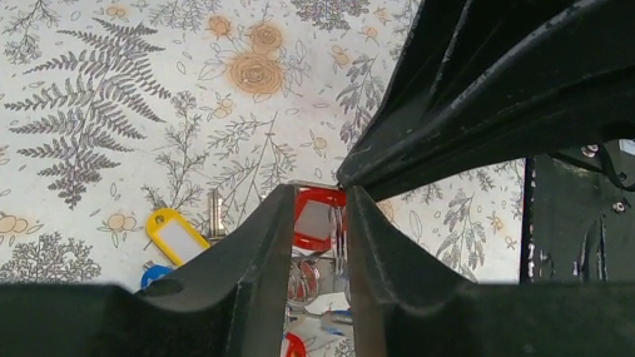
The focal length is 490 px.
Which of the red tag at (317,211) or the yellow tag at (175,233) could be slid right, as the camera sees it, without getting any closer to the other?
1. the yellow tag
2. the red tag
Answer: 2
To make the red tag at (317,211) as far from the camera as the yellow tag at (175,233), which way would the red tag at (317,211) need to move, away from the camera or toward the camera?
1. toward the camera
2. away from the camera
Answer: 2
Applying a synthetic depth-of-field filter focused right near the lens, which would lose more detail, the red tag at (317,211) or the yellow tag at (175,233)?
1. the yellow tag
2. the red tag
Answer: 1
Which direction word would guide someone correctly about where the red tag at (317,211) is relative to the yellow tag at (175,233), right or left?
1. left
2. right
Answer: 2
